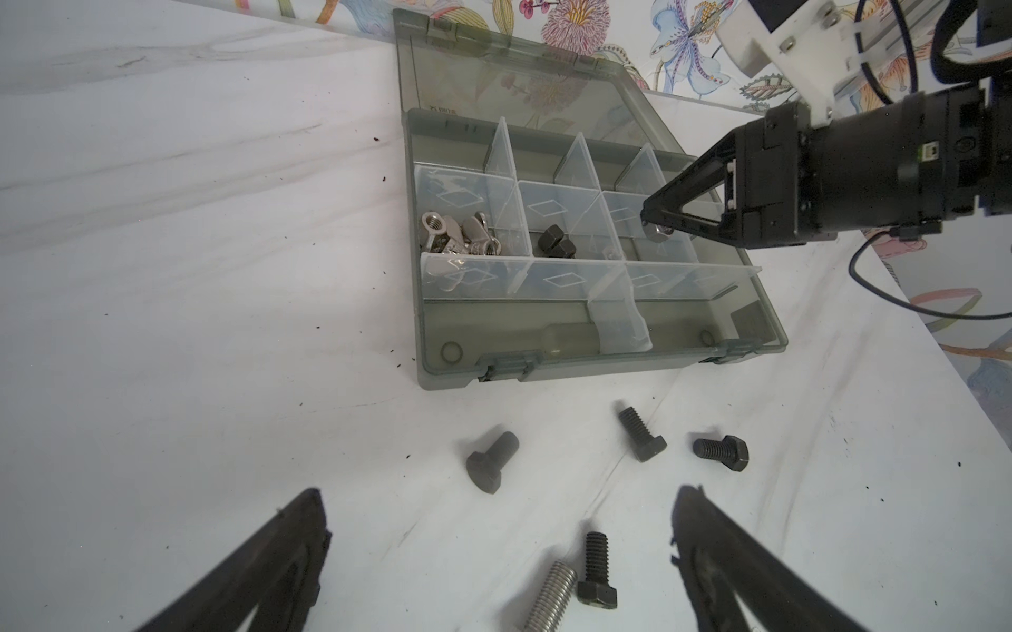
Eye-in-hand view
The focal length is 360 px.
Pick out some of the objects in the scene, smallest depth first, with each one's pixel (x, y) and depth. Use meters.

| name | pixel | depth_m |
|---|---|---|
| silver threaded bolt | [546, 614] | 0.191 |
| black nut | [595, 594] | 0.197 |
| black hex bolt | [595, 591] | 0.198 |
| black hex bolt | [484, 469] | 0.206 |
| black hex bolt | [648, 445] | 0.246 |
| black hex bolt | [732, 451] | 0.268 |
| black nut | [554, 234] | 0.298 |
| gray plastic organizer box | [561, 152] | 0.327 |

